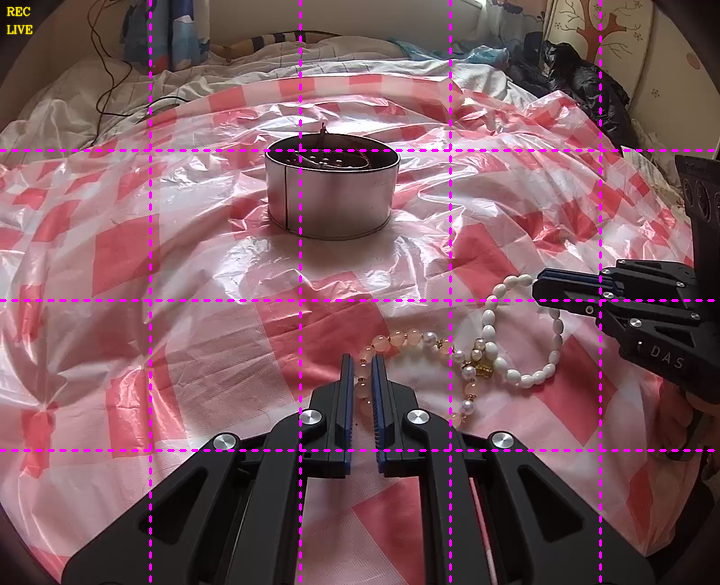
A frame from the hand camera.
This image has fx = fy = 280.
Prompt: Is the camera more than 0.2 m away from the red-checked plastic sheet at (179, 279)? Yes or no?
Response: No.

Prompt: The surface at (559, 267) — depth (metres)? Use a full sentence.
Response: The camera sees the surface at (559, 267) at a depth of 0.187 m.

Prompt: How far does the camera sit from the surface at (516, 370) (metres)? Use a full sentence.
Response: The scene depth at the surface at (516, 370) is 0.132 m.

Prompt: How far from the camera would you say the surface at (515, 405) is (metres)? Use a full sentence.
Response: Relative to the camera, the surface at (515, 405) sits at a depth of 0.123 m.

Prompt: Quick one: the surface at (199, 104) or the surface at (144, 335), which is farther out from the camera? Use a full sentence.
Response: Of the surface at (144, 335) and the surface at (199, 104), the one sitting further away is the surface at (199, 104).

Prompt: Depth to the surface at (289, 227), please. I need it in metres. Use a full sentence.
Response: The camera sees the surface at (289, 227) at a depth of 0.183 m.

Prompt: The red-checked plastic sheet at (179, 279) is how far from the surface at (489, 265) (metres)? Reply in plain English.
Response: Straight-line distance, the surface at (489, 265) to the red-checked plastic sheet at (179, 279): 0.198 m.

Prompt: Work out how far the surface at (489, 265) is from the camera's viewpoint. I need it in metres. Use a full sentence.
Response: In this image, the depth of the surface at (489, 265) is roughly 0.171 m.

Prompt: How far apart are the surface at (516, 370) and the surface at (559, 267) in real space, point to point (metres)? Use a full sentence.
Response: The real-world distance between the surface at (516, 370) and the surface at (559, 267) is approximately 0.117 m.

